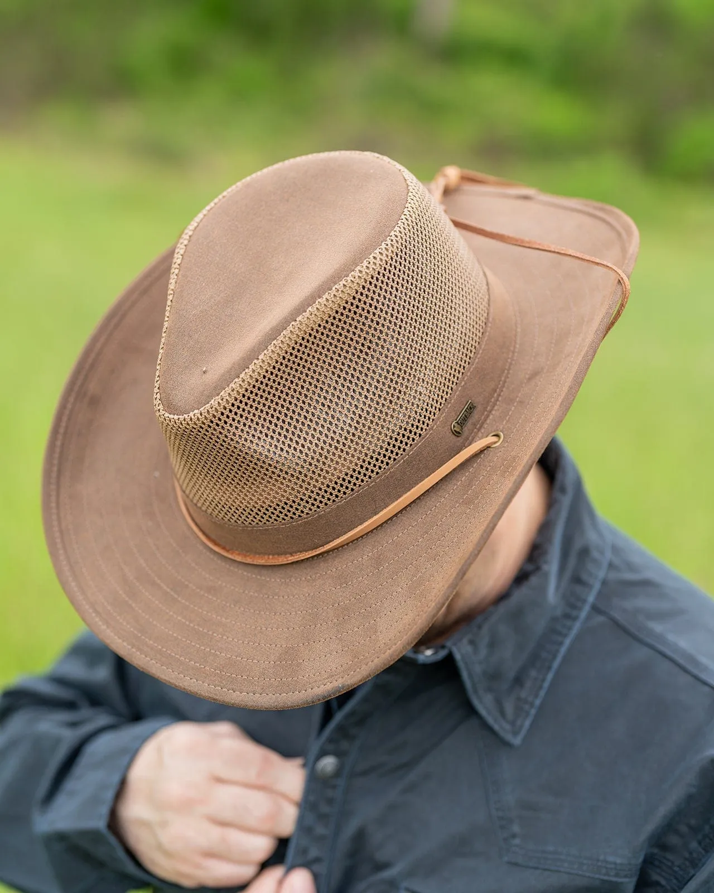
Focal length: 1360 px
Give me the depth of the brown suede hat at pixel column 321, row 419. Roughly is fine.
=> 65 centimeters.
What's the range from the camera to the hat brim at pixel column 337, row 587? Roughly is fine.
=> 69 centimeters.
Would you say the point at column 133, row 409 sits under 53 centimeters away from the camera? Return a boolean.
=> False
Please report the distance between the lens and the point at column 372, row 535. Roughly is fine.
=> 68 centimeters.
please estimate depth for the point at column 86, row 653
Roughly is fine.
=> 93 centimeters.
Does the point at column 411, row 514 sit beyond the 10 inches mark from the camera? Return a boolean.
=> True
